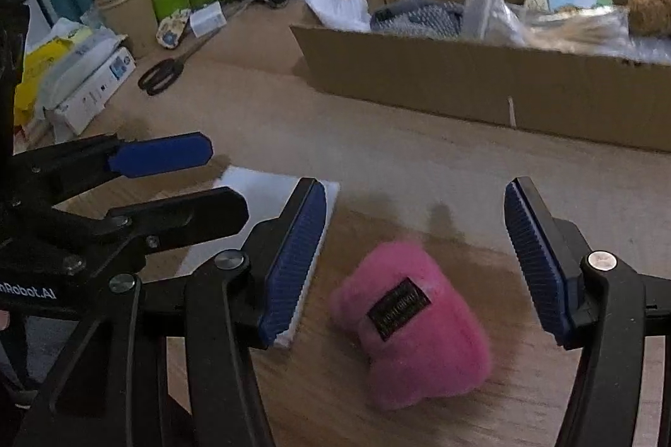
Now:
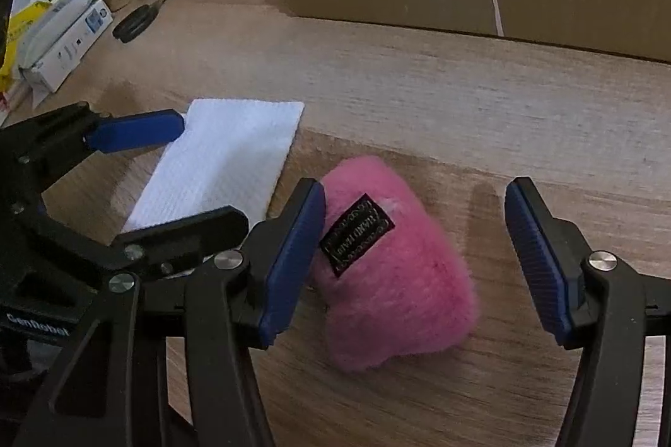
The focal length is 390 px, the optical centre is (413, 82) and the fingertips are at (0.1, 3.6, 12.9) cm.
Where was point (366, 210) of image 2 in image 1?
[408, 290]
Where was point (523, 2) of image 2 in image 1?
[535, 103]
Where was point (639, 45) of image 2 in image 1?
[635, 138]
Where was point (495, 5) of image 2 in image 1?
[510, 103]
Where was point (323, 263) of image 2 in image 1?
[369, 327]
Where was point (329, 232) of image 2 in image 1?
[376, 305]
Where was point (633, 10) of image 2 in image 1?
[630, 113]
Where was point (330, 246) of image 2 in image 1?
[377, 315]
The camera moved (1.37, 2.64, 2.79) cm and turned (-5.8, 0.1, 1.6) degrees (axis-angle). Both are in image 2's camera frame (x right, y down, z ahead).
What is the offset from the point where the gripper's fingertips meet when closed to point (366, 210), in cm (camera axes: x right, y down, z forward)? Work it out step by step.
In image 1: (408, 290)
Lens distortion: significant, but it mostly cancels in the depth
With the camera's turn undone = (408, 290) rotated by (5.8, -0.1, -1.6) degrees = (413, 242)
Disparity in x = 413 - 366 = 47 px
Pixels from centre = 413 - 413 = 0 px
Depth = (focal length * move right - pixels from centre * move ahead) / disparity = (390 * 1.37 - 0 * 2.79) / 47 = (534.3 - 0) / 47 = 534.3 / 47 = 11.4 cm
Right of the camera ~ -1.5 cm
Down from the camera ~ 3.9 cm
Offset = (right, down, depth) - fingertips = (-1.5, 3.9, 11.4) - (0.1, 3.6, 12.9) = (-1.6, 0.3, -1.5) cm
Between the fingers? yes
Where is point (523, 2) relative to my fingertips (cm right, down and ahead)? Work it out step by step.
In image 1: (535, 103)
Lens distortion: too large to triangulate
Estimated depth ~ 17.4 cm
Right of the camera ~ 5.1 cm
Down from the camera ~ -3.7 cm
Offset = (right, down, depth) - fingertips = (5.1, -3.7, 17.4) - (0.1, 3.6, 12.9) = (5.0, -7.3, 4.5) cm
Between the fingers? no
